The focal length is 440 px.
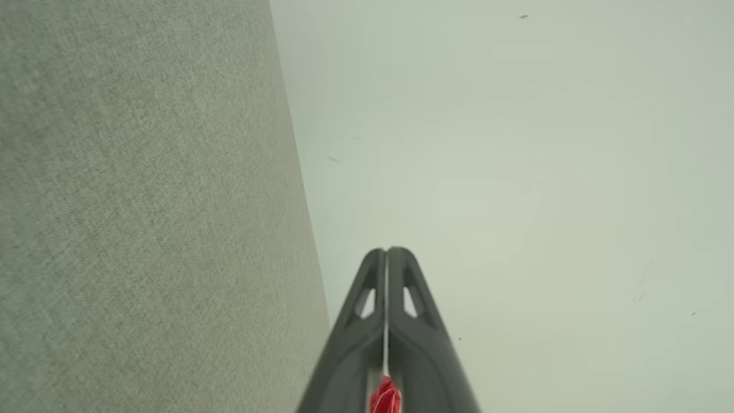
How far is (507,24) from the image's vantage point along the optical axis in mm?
445

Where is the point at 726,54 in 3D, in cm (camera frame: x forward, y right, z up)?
(43.2, 36.7, 15.7)

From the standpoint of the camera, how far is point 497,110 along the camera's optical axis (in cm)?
47.8

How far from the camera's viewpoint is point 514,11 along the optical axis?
44.1 cm

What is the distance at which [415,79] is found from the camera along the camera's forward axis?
478mm

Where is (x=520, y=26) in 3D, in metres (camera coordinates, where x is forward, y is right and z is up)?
(0.445, 0.154, 0.180)

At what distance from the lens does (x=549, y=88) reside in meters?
0.46

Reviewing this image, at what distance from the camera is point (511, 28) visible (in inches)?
17.55

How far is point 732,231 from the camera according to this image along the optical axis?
495mm

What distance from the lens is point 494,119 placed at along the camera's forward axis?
48.3 cm

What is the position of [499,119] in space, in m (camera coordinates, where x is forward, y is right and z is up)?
(0.481, 0.146, 0.095)

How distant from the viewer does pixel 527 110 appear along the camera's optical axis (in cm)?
47.4
